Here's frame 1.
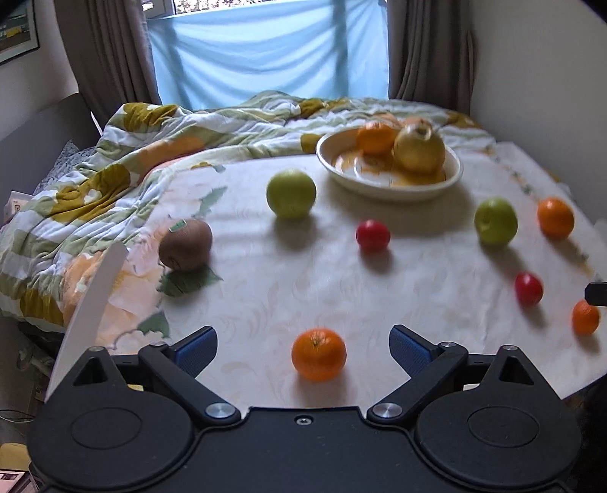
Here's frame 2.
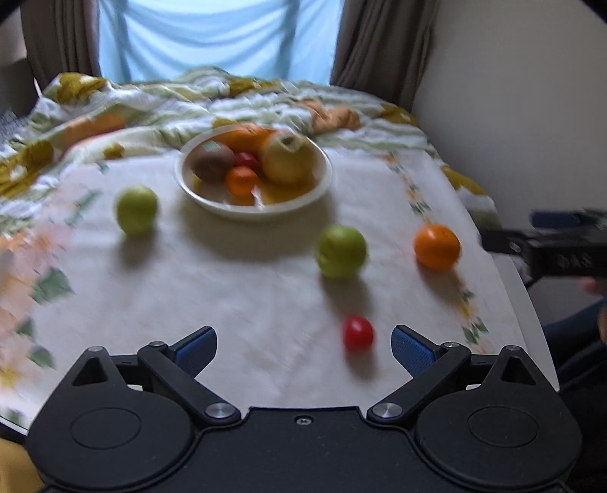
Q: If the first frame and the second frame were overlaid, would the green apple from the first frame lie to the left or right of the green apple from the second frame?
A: right
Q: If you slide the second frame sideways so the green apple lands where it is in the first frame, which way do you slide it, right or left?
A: right
